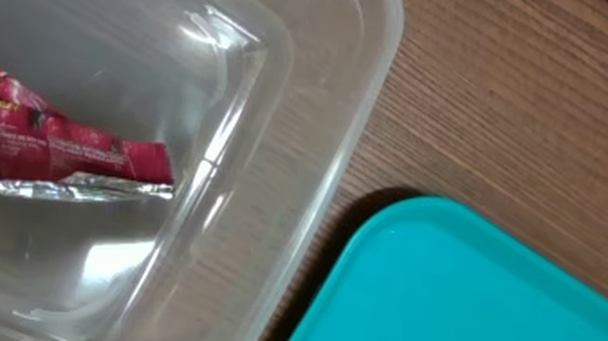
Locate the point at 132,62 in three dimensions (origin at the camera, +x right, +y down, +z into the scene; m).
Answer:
(-0.075, -0.047, 0.251)

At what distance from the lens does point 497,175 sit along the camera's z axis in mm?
327

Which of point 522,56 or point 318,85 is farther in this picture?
point 522,56

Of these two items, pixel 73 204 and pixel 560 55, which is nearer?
pixel 73 204

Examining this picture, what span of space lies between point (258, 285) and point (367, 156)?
13.8 centimetres

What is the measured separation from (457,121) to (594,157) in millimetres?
95

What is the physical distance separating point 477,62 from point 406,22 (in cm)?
4.6

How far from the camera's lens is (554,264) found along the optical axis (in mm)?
329

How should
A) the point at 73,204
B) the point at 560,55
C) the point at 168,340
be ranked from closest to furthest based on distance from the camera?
the point at 73,204 < the point at 168,340 < the point at 560,55

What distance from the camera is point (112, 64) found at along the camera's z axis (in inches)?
9.78

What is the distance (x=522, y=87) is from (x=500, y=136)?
0.094 ft

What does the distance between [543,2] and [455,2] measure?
55 millimetres

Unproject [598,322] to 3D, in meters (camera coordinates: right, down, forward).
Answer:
(0.172, 0.089, 0.357)

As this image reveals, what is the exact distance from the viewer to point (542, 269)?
0.33 metres

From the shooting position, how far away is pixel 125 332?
0.856 feet

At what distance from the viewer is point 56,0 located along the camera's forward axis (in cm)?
23.8

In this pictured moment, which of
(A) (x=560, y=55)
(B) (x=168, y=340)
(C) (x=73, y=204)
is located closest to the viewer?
(C) (x=73, y=204)

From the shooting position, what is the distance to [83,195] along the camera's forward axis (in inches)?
8.37

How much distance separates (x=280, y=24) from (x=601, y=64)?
19.6 centimetres

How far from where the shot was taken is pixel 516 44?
323 mm

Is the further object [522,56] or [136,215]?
[522,56]

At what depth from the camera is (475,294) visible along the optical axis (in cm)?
32.7

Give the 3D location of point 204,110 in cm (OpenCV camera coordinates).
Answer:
(-4.6, -2.7, 26.5)
